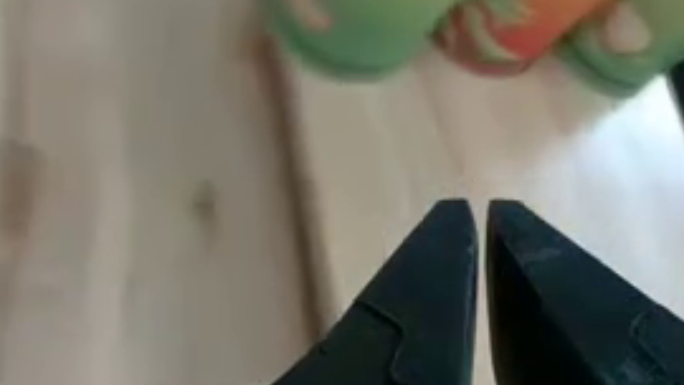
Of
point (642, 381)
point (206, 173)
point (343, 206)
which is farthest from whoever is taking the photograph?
point (206, 173)

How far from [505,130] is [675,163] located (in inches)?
3.69

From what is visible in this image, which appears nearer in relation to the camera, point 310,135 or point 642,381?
point 642,381

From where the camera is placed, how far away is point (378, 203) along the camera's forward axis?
11.82 inches

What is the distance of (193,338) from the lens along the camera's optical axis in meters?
0.299

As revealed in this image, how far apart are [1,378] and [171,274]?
0.063 m

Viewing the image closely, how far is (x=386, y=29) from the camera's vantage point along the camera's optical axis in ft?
0.942

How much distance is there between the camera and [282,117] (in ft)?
1.146

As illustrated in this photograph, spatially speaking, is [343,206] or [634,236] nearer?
[343,206]

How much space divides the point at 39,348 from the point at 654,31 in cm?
25.9

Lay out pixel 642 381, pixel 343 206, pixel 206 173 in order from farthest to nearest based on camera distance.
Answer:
1. pixel 206 173
2. pixel 343 206
3. pixel 642 381

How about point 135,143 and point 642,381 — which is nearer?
point 642,381

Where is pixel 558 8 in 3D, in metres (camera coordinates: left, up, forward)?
(-0.082, 0.069, 0.299)

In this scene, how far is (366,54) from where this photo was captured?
0.990ft

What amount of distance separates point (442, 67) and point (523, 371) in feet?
0.866

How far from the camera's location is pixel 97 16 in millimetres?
334

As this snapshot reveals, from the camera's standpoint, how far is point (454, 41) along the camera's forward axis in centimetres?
32.6

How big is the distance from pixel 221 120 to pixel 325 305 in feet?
0.304

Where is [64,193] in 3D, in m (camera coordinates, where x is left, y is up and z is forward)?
(0.097, 0.000, 0.302)

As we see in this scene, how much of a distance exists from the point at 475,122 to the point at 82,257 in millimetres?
157

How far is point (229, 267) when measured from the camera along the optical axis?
31.5 cm

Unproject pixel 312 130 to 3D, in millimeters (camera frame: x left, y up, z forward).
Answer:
(10, 23, 303)

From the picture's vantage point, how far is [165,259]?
0.306m
